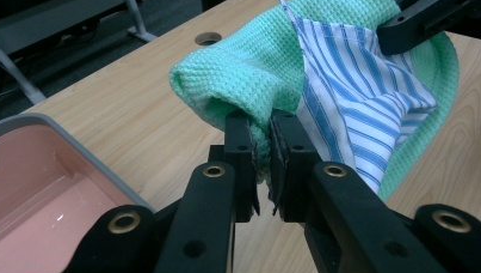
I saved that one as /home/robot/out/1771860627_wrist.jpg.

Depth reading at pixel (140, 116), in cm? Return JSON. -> {"answer_cm": 35.3}
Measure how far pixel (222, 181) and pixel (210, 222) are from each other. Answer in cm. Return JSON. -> {"answer_cm": 1.4}
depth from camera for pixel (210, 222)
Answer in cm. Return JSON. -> {"answer_cm": 5.6}
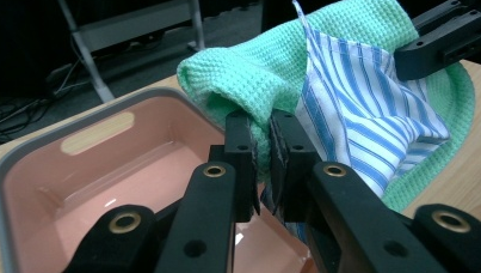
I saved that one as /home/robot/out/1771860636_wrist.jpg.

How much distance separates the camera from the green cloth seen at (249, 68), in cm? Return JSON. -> {"answer_cm": 11.1}
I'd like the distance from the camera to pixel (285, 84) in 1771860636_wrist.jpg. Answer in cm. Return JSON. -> {"answer_cm": 11.7}
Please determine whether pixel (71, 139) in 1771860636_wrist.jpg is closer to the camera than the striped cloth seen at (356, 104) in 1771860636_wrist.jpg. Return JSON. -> {"answer": false}
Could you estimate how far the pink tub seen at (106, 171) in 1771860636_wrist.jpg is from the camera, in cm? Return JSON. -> {"answer_cm": 32.3}
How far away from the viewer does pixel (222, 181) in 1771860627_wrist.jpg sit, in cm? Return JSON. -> {"answer_cm": 6.9}
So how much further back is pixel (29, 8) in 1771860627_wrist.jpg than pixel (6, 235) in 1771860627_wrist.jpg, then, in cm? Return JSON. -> {"answer_cm": 108.8}
